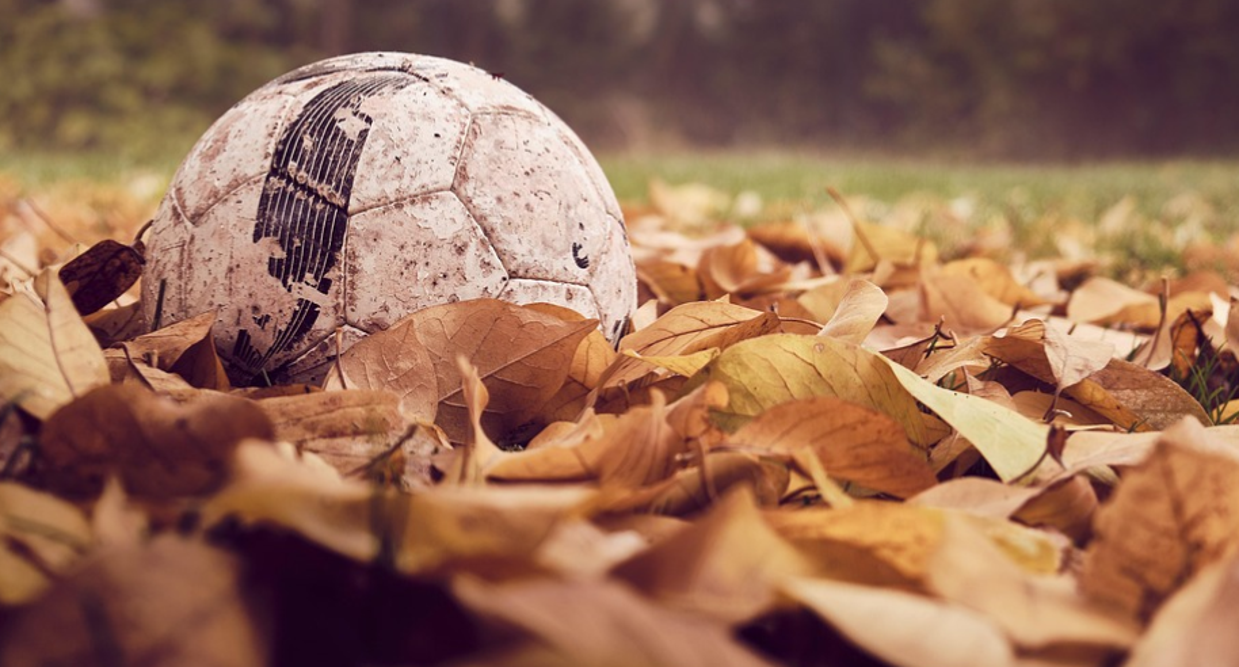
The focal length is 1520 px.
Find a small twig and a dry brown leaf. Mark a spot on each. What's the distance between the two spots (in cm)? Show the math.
Small twig: pixel (854, 223), depth ≈ 89.9 cm
Dry brown leaf: pixel (397, 517), depth ≈ 44.8 cm
Offset in the image plane ≈ 23.7 cm
Depth offset = 89.9 − 44.8 = 45.1 cm
Distance = √(offset in the image plane² + depth offset²) = √(23.7² + 45.1²) = 50.9 cm
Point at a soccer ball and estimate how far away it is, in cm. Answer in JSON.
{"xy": [378, 212], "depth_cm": 65.2}
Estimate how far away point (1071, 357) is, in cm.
63.9
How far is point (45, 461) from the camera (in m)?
0.501
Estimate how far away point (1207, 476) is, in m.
0.466
